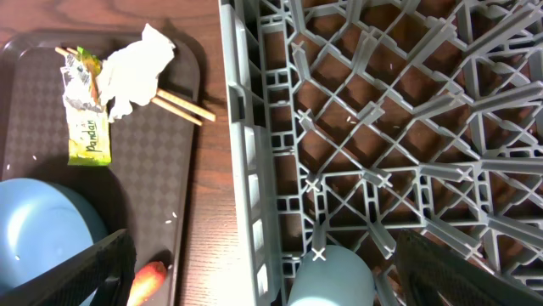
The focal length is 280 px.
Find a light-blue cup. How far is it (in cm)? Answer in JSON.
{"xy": [331, 276], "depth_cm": 21.6}
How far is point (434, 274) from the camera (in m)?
0.08
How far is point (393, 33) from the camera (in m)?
0.28
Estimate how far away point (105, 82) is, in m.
0.31
